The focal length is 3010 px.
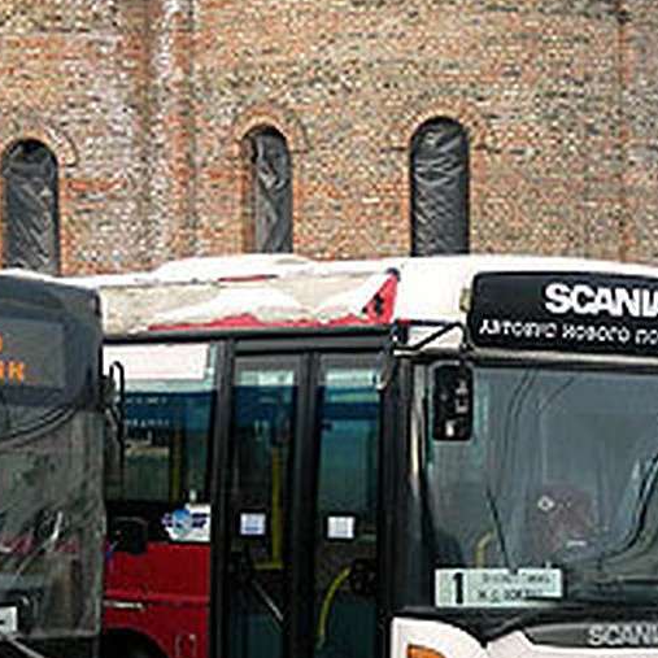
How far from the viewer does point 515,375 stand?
15312 millimetres

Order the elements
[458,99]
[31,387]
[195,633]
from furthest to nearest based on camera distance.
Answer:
[458,99] → [195,633] → [31,387]

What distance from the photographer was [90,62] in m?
35.6

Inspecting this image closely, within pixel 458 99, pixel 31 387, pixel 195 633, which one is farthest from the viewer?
pixel 458 99

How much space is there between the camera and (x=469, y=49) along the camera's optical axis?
109 feet

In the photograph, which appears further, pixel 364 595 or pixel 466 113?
pixel 466 113

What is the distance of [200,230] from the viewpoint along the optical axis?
1370 inches

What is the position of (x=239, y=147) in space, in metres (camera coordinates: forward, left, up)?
(34.24, 1.01, 2.05)

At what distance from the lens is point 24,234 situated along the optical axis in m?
35.8

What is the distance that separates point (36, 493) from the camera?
13456 millimetres

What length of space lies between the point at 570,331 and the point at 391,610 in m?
1.72

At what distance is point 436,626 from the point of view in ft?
49.0

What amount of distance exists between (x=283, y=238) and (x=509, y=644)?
19.7 m

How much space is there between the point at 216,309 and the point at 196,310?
0.18 m

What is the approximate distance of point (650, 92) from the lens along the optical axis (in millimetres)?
34248

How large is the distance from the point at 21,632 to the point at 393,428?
263cm

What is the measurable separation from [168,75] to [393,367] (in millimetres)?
20620

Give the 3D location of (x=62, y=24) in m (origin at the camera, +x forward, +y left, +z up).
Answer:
(35.48, 3.10, 3.55)

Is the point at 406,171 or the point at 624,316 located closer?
the point at 624,316

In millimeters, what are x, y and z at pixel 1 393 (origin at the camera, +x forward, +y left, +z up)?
(13485, 1459, -290)

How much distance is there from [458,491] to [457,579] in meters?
0.44

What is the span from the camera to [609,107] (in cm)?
3381

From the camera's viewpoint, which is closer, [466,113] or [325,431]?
[325,431]
